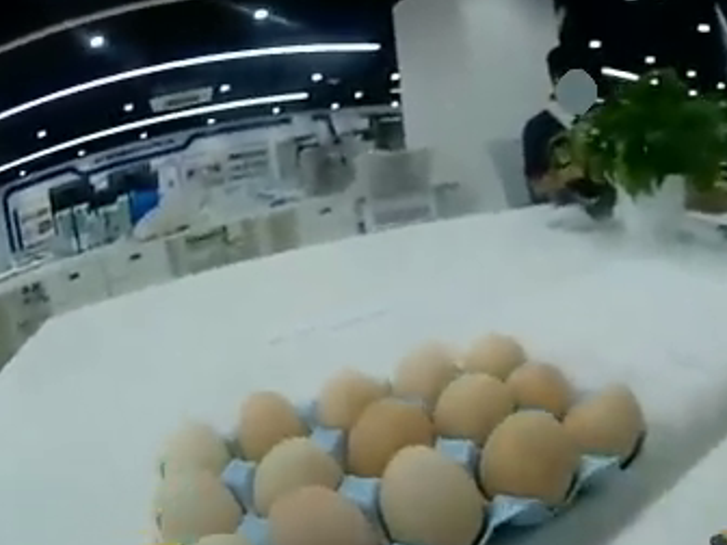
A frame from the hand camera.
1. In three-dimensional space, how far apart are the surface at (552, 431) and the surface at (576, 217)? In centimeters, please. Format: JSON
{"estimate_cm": 100.3}
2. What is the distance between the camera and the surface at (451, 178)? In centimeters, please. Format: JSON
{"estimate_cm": 367.3}
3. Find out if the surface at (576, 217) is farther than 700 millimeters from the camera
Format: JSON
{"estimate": true}
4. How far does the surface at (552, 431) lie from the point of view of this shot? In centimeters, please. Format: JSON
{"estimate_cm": 16.8}
